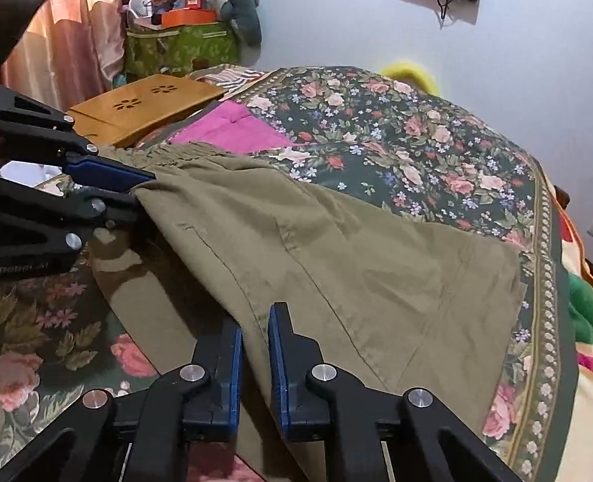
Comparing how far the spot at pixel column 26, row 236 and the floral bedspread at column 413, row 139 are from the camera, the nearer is the spot at pixel column 26, row 236.
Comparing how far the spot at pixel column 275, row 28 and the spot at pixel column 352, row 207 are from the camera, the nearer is the spot at pixel column 352, row 207.
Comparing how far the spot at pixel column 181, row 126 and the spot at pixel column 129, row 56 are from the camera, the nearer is the spot at pixel column 181, row 126.
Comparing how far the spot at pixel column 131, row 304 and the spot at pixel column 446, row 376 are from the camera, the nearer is the spot at pixel column 131, row 304.
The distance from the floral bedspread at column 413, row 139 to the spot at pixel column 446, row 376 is 545 millimeters.
